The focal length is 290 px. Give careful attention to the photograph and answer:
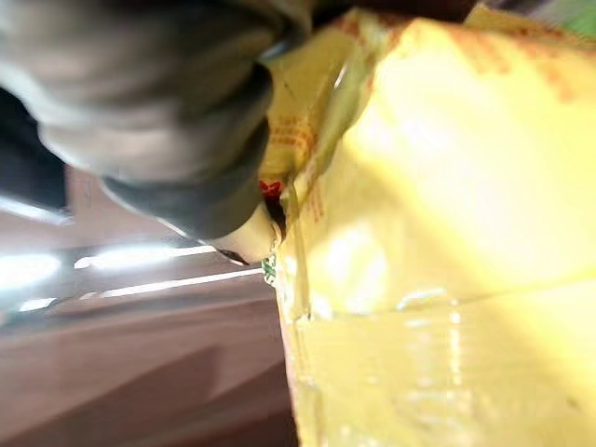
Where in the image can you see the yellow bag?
(428, 242)

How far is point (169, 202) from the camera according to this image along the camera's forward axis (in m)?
0.099

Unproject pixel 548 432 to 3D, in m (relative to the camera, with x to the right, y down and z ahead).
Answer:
(0.075, 0.056, 0.082)

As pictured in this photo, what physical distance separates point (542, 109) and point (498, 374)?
3.18 inches

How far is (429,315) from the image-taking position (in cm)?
10.0

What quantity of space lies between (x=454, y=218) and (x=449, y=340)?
0.039 m

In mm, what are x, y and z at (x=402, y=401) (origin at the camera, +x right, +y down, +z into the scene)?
(43, 60, 107)

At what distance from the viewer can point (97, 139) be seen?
0.248ft

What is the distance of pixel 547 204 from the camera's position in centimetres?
8.4

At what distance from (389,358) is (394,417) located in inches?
1.13

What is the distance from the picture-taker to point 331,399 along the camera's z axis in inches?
4.99

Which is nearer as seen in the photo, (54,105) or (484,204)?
(54,105)

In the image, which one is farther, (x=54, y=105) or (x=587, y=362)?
(x=587, y=362)

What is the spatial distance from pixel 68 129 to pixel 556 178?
13.2 centimetres

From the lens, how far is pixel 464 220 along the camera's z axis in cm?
9.5

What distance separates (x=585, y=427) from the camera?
3.86 inches

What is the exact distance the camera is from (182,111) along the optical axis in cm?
6.9
